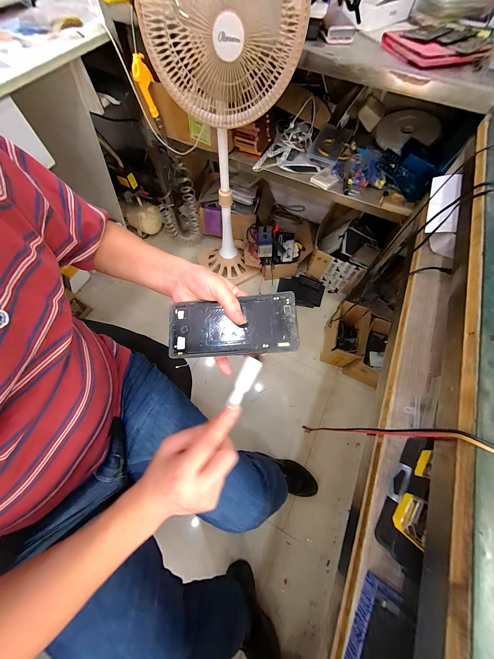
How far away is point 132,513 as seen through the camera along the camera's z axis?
0.230 m

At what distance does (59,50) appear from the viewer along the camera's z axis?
0.566 m

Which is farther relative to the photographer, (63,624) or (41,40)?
(41,40)

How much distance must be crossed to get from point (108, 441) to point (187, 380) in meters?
0.271

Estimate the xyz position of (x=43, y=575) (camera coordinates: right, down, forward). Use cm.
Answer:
(-19.8, 23.8, 20.9)

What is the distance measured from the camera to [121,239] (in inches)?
13.17

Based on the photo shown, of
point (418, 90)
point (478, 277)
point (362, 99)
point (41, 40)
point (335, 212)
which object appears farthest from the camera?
point (335, 212)

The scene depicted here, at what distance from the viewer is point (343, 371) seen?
0.986m

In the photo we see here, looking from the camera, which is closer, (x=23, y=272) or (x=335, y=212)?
(x=23, y=272)

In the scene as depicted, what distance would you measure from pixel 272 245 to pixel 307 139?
0.426m

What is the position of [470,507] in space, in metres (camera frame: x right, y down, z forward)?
(0.191, 0.152, 0.185)

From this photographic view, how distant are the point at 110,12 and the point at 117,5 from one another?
3.3 centimetres

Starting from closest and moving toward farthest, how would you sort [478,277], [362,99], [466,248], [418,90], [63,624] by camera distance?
[63,624], [478,277], [466,248], [418,90], [362,99]

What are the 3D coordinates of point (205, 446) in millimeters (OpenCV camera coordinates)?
(-43, 120, 221)

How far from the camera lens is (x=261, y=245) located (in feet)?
3.731

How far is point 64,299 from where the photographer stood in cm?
27.1

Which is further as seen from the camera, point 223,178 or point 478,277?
point 223,178

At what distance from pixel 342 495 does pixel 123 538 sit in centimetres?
85.6

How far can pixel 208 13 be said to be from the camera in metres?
0.393

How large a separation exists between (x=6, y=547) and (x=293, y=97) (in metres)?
1.278

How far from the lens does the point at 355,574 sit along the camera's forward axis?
0.889 feet

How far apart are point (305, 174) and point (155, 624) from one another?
1.125 metres

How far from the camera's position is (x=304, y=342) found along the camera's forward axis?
104.8 centimetres
